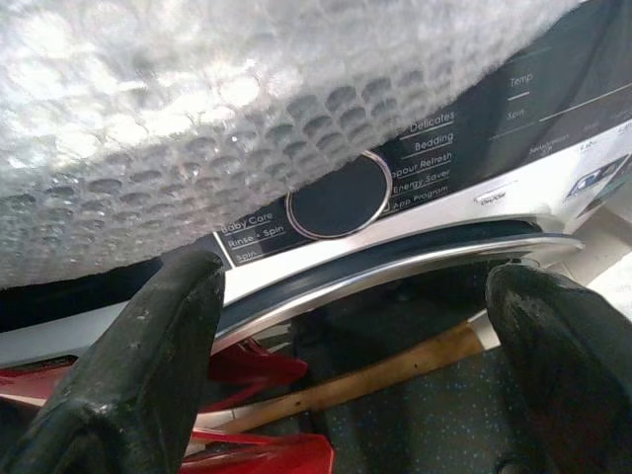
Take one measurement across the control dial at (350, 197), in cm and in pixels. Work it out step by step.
True span ≈ 5.4 cm
Edges: (295, 228), (390, 175)
Span in pixels = √((390 - 295)² + (228 - 175)²) = 109 px
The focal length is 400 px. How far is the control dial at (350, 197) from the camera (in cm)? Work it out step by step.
Distance = focal length · true span / span in pixels = 400 · 5.4 / 109 = 19.8 cm
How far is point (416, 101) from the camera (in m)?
0.12
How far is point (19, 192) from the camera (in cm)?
9.7
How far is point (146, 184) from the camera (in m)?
0.10
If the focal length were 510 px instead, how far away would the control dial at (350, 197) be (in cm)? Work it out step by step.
Distance = focal length · true span / span in pixels = 510 · 5.4 / 109 = 25.3 cm
